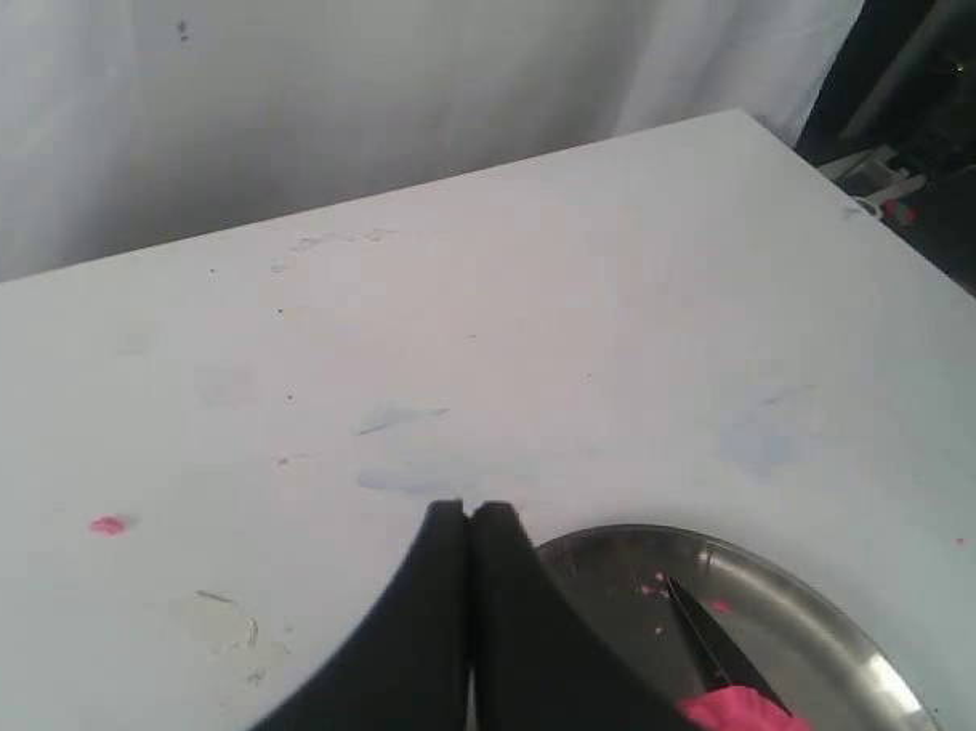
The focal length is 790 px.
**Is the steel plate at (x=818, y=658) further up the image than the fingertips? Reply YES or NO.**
NO.

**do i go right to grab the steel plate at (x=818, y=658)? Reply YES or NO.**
YES

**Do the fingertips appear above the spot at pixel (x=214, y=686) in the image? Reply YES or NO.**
YES.

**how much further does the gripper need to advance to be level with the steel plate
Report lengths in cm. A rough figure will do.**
The steel plate: 20cm.

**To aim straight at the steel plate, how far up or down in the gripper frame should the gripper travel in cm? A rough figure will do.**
Nudge it 20cm down.

